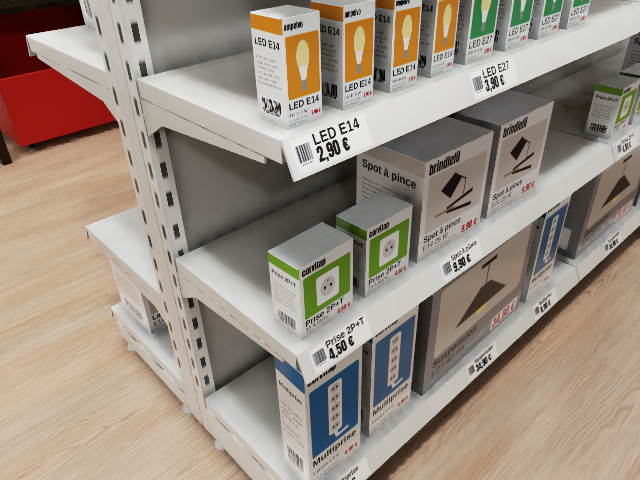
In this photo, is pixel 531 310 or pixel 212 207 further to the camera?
pixel 531 310

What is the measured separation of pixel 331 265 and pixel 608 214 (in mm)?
1130

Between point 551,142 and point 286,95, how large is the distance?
0.914 meters

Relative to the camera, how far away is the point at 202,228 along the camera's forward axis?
0.932m

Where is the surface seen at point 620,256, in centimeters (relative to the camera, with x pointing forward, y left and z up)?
(168.5, -93.7, -5.1)

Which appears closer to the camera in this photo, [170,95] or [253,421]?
[170,95]

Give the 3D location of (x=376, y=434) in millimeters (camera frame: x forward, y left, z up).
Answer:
(1006, -105, -362)

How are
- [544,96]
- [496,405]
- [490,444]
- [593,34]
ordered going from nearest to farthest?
[593,34]
[490,444]
[496,405]
[544,96]

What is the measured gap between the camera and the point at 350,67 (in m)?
0.588

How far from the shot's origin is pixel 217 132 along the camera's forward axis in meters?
0.629

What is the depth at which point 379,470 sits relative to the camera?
1.093m

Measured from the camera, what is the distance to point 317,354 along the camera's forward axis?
724 millimetres

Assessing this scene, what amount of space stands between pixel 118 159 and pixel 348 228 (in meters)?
1.917

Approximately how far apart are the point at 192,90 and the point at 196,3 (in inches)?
6.62

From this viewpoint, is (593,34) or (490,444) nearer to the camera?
(593,34)

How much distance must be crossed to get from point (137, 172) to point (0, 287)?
1.057 m

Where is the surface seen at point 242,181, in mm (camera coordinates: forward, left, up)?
(952, 137, 103)

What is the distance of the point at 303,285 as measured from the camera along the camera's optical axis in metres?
0.681

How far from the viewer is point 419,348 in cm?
102.0

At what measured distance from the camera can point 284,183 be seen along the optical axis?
1.025 m

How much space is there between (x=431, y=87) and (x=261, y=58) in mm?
235

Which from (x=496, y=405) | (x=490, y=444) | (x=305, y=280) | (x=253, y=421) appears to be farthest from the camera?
(x=496, y=405)

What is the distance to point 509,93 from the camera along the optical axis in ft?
3.313
